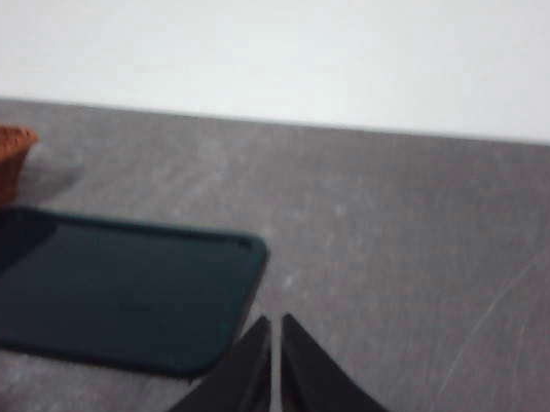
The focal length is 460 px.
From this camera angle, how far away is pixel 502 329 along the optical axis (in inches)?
12.62

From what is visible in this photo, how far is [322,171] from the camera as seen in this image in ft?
1.835

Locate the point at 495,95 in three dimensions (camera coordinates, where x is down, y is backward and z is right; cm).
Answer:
(-15.5, -65.7, 30.7)

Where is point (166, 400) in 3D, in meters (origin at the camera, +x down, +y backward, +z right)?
(0.111, -0.263, -0.062)

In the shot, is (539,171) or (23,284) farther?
(539,171)

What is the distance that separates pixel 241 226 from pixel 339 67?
1.146 feet

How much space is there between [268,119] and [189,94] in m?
0.132

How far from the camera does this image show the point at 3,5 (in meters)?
0.735

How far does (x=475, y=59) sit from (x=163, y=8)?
17.60 inches

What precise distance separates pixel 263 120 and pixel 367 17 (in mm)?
208

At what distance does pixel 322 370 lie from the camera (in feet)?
0.295

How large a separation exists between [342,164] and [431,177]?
105 mm

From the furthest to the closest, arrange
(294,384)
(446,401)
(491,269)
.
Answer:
(491,269) → (446,401) → (294,384)

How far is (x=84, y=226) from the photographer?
43.0 centimetres

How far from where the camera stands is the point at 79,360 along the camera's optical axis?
286 mm

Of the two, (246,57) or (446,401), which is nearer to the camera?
(446,401)

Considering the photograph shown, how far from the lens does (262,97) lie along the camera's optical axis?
2.362 ft

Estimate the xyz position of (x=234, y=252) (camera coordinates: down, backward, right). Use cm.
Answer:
(4.0, -39.5, -3.4)

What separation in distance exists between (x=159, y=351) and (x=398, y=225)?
25.9 centimetres

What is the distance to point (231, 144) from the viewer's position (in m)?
0.636

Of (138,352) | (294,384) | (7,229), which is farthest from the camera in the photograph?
(7,229)

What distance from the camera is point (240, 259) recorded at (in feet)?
1.264

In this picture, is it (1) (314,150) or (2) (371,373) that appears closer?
(2) (371,373)
